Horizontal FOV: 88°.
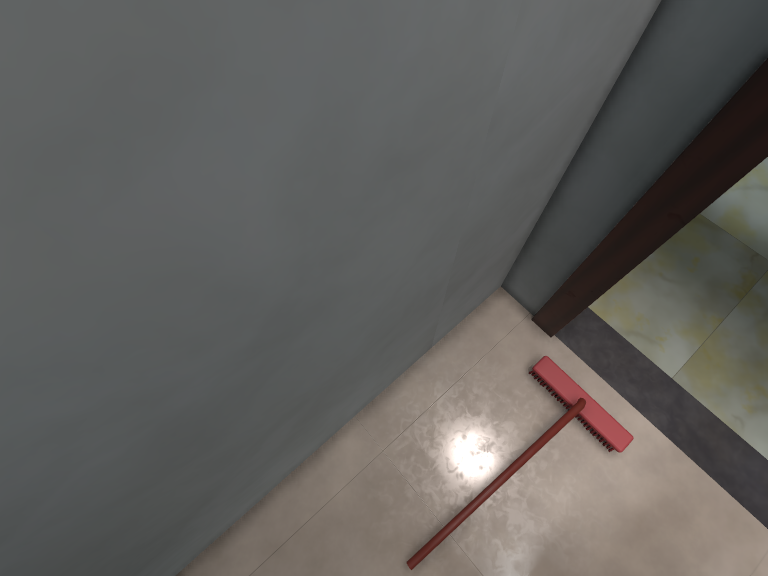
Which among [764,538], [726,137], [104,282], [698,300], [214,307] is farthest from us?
[698,300]

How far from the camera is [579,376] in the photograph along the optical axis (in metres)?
1.182

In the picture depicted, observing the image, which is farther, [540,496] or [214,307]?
[540,496]

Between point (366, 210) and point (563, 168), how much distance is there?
1.821 ft

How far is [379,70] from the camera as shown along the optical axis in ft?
0.844

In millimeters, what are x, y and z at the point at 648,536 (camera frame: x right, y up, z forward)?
(671, -630, 1016)

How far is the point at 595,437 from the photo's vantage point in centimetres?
111.4

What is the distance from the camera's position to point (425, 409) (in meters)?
1.162

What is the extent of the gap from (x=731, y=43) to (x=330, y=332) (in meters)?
0.597

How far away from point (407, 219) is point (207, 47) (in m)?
0.292

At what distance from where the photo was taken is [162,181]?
208 millimetres

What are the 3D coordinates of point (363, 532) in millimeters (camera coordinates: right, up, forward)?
(-53, -637, 1045)

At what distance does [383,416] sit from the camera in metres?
1.159

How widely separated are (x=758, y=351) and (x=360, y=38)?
1.517 m

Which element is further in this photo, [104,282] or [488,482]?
[488,482]

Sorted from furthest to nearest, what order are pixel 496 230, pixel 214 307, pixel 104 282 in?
1. pixel 496 230
2. pixel 214 307
3. pixel 104 282

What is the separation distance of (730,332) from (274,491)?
1.419m

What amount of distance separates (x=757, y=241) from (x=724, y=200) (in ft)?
0.571

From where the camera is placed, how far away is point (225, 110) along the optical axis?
20.4 cm

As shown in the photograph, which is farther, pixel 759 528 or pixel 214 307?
pixel 759 528

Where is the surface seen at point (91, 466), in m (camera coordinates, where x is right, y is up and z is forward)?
(-0.264, -0.161, 0.362)

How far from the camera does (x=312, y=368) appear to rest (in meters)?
0.592

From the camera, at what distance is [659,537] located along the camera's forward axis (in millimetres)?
1015
